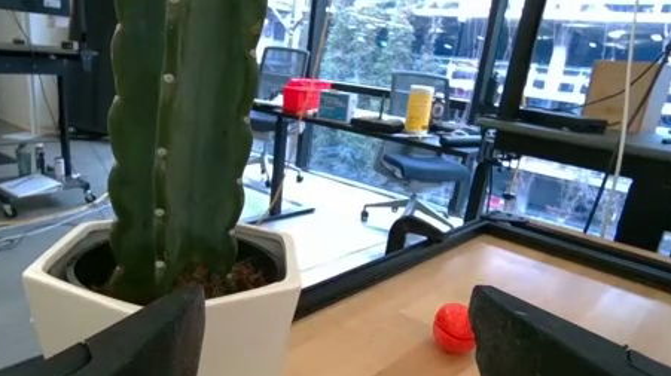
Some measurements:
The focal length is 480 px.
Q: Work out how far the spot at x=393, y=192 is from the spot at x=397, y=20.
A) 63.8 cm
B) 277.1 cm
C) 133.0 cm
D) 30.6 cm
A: C)
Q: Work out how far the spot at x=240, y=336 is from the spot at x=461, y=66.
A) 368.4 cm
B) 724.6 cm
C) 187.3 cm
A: A)
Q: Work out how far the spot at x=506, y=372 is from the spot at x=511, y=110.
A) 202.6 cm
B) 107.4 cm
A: B)
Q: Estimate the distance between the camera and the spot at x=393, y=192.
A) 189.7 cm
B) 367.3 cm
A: B)
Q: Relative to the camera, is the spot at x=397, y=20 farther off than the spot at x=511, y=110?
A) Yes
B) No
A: A)
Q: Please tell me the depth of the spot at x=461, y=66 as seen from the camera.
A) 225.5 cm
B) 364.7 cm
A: B)
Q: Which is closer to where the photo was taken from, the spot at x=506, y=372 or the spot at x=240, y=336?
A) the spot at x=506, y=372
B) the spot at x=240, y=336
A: A)
